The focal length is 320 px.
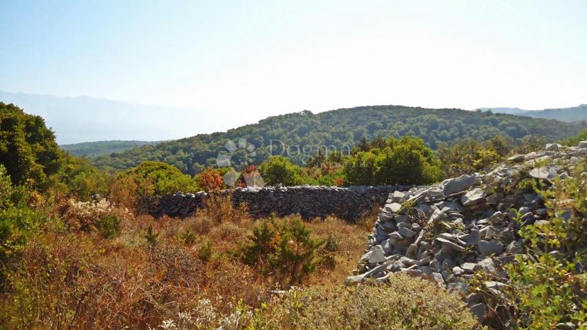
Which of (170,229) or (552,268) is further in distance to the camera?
(170,229)

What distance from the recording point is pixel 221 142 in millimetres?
47375

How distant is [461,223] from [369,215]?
6.55m

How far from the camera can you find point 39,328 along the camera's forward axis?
288cm

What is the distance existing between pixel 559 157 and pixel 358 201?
719cm

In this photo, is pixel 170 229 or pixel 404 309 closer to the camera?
pixel 404 309

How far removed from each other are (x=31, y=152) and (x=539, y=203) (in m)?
12.1

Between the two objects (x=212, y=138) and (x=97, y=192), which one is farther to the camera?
(x=212, y=138)

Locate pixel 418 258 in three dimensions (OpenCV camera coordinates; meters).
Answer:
(1.70, 1.28, 4.30)

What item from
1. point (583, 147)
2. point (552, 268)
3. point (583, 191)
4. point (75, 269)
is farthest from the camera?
point (583, 147)

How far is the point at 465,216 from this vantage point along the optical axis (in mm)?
4684

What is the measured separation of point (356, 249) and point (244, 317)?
519 centimetres

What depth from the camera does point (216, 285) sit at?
4.32 metres

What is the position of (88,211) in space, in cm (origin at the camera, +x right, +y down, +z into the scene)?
(-500, 113, 773)

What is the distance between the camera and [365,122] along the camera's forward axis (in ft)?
216

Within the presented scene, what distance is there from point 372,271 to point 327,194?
306 inches

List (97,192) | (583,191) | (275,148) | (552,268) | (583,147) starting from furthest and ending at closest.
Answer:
(275,148)
(97,192)
(583,147)
(583,191)
(552,268)

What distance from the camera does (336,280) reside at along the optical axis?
5.12 metres

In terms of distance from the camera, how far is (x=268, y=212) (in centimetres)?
1173

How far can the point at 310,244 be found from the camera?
227 inches

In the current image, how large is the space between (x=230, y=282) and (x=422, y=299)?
2.66 metres

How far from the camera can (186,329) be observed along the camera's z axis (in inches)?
104

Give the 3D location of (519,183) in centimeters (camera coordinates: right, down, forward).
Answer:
(309, 26, 432)
